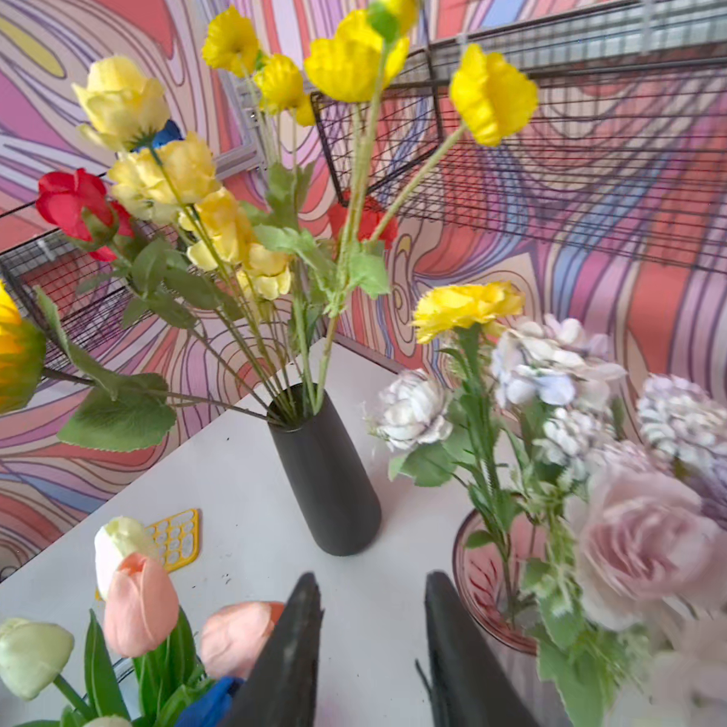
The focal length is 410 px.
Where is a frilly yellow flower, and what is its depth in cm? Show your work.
Location: (457, 306)
Edge pixels: (413, 320), (517, 290)
Apparent size = √((517 − 413)² + (320 − 290)²) = 108 px
Physical size ≈ 6.9 cm
Distance = focal length × physical size / apparent size = 410 × 6.9 / 108 = 26.2 cm
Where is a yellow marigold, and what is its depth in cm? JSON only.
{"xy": [0, 380], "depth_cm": 25.1}
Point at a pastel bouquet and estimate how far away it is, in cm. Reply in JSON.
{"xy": [678, 589], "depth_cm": 15.8}
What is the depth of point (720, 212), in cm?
33.8
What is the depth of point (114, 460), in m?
0.76
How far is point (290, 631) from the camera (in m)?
0.07
